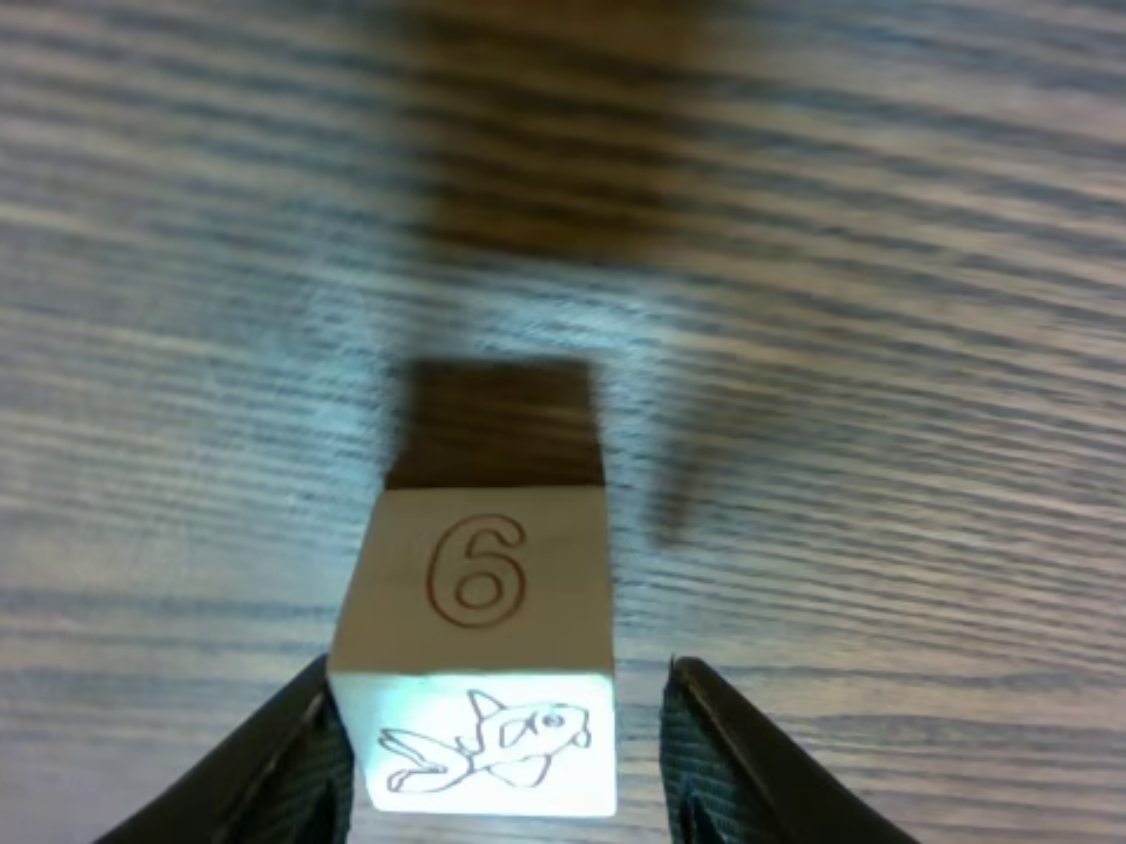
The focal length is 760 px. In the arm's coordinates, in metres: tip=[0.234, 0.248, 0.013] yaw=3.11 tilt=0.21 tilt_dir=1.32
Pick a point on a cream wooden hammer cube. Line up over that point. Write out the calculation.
Cream wooden hammer cube: at (472, 659)
Going straight down, the gripper lands at: (502, 698)
Offset right in the image ≈ -0.003 m
Offset up in the image ≈ 0.018 m
Image right, in the arm's axes = (cos(yaw), sin(yaw)) = (cos(3.11), sin(3.11)) = (-1.000, 0.032)
Image up, in the arm's axes = (-sin(yaw), cos(yaw)) = (-0.032, -1.000)
Move = offset right · image right + offset up · image up = -0.003 · (-1.000, 0.032) + 0.018 · (-0.032, -1.000) = (0.002, -0.018) m
Goal = tip + move = (0.234, 0.248) + (0.002, -0.018) = (0.236, 0.230) m
Distance to move = √(0.002² + (-0.018)²) = 0.018 m
Lined up before moving (within 0.02 m)? 0.018 < 0.02, so yes
